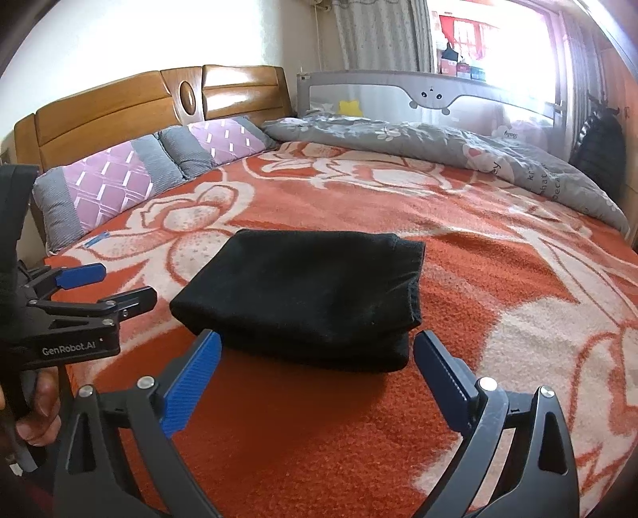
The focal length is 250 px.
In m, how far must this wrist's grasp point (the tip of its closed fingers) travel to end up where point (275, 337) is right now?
0.077

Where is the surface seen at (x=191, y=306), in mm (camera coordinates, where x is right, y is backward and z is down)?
(-119, -211, 42)

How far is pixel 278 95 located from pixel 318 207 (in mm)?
1469

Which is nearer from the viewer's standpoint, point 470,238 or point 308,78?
point 470,238

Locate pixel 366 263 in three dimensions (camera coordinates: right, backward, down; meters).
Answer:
(0.046, -0.223, 0.001)

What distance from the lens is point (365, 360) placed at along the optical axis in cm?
19.0

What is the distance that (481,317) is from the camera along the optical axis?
23.9cm

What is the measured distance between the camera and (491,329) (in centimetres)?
22.2

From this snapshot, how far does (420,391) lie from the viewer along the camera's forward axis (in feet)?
0.600

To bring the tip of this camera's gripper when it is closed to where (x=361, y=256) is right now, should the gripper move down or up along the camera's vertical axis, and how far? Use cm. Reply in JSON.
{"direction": "up", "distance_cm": 4.2}

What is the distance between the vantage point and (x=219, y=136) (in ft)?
3.282

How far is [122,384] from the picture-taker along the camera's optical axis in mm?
181

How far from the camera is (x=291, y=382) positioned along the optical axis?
204mm

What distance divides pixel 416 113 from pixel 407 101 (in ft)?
0.334

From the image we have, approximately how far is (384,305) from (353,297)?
1.21 inches

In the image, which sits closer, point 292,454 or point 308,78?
point 292,454

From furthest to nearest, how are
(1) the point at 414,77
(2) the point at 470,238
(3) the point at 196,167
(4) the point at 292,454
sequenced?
(1) the point at 414,77
(3) the point at 196,167
(2) the point at 470,238
(4) the point at 292,454

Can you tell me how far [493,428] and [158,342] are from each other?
31.1cm

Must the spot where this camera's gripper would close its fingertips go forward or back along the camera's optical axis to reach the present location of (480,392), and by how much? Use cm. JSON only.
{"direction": "back", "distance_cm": 6.5}

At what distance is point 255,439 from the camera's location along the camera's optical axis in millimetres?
158

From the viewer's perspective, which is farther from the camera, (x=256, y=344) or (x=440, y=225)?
(x=440, y=225)

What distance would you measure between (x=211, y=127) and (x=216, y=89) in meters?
0.304

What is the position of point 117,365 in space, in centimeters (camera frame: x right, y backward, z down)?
(-23.3, -19.9, 12.1)

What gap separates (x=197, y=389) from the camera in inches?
3.32

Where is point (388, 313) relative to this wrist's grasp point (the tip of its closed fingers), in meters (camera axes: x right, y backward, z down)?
(0.052, -0.044, 0.001)

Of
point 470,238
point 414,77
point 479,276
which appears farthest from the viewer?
point 414,77

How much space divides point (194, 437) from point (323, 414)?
0.117 m
